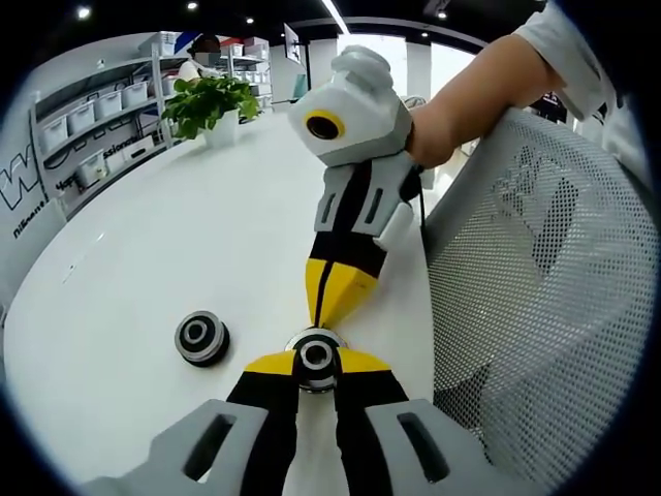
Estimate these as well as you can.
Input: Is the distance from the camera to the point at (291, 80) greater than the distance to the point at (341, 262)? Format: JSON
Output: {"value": true}
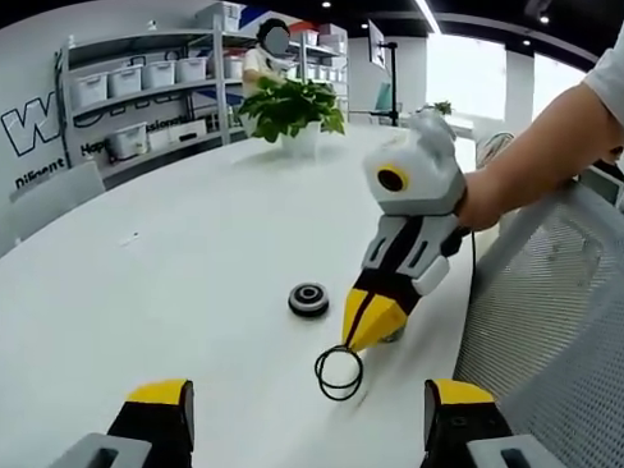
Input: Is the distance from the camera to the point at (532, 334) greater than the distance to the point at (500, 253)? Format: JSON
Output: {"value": false}
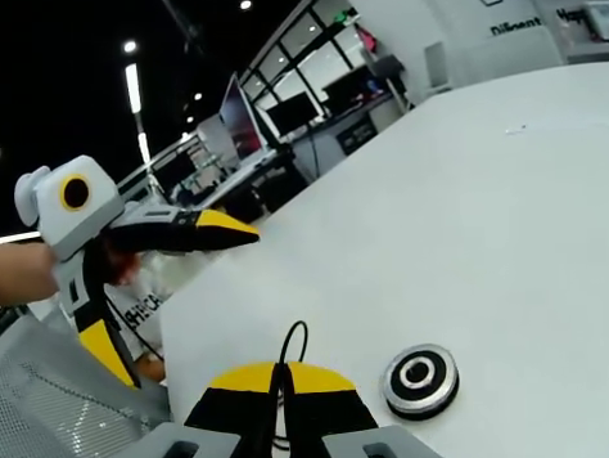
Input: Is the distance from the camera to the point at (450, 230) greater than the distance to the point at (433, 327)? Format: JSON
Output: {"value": true}
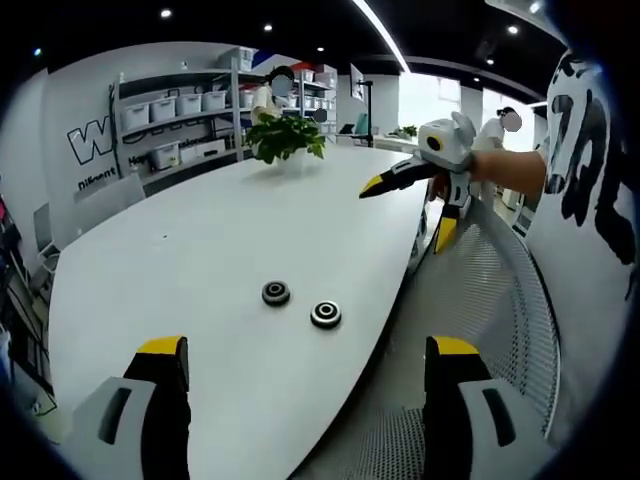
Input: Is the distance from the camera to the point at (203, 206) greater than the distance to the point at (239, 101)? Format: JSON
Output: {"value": false}
